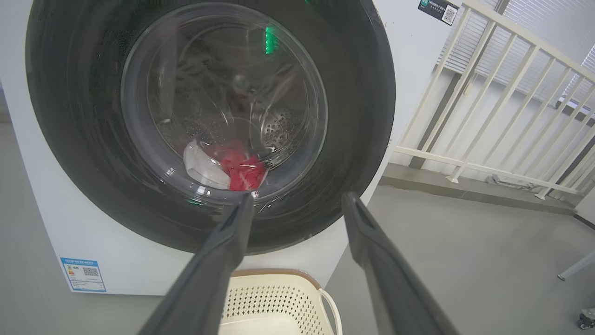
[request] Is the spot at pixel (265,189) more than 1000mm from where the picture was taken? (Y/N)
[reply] N
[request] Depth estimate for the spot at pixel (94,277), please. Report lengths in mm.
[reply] about 438mm
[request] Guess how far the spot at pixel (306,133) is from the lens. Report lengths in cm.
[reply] about 40.0cm
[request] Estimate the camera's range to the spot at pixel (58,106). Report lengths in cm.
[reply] about 26.0cm
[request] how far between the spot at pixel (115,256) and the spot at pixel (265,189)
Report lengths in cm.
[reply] about 31.2cm
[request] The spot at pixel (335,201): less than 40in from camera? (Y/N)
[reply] Y
